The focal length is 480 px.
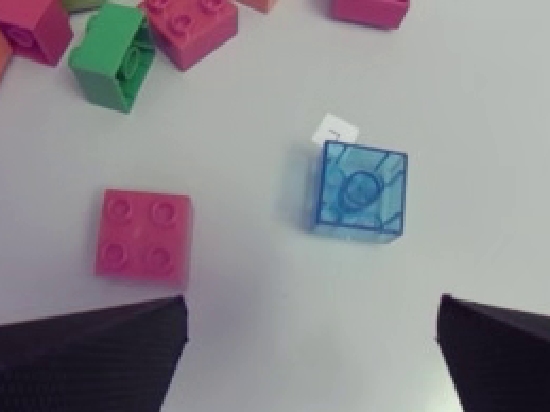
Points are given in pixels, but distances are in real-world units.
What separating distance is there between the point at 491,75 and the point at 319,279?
0.131m

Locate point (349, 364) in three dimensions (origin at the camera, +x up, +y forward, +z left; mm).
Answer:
(-60, 175, -27)

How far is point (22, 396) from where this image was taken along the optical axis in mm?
53

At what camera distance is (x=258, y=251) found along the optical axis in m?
0.184

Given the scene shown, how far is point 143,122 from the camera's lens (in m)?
0.193

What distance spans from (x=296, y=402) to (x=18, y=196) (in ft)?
0.452

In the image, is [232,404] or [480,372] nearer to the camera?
[480,372]

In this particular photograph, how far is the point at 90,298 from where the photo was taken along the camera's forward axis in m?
0.174

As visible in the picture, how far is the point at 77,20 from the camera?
204mm

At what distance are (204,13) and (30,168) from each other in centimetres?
9.7

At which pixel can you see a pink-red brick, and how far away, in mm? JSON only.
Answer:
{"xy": [145, 234], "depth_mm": 163}

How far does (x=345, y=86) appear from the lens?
0.204 meters

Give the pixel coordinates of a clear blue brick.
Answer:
(359,190)

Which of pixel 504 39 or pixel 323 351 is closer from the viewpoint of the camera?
pixel 323 351

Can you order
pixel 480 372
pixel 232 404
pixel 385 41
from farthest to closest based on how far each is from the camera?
pixel 385 41
pixel 232 404
pixel 480 372

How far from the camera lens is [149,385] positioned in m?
0.092

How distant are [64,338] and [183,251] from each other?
9.8 centimetres

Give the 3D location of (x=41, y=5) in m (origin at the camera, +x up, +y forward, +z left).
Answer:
(0.080, 0.170, 0.098)

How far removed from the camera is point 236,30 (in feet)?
0.670
